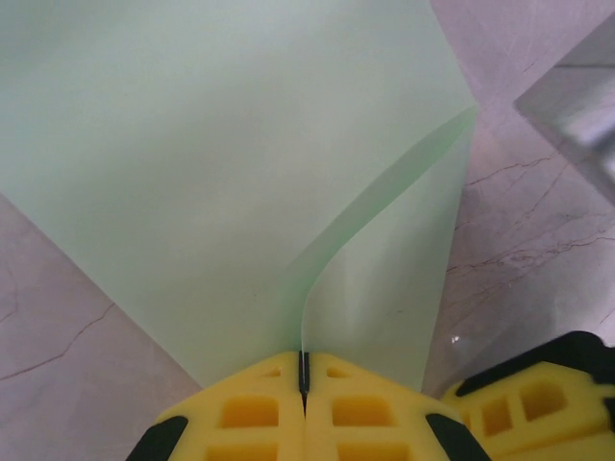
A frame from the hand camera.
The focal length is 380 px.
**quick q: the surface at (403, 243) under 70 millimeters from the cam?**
No.

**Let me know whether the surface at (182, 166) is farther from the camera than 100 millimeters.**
No.

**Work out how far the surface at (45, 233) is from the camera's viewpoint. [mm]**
69

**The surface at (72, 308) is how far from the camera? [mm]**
73

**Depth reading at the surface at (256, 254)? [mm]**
86

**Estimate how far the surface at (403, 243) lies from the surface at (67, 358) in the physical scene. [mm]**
81

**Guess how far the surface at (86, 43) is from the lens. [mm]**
67

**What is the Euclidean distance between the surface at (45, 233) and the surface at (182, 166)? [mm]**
28

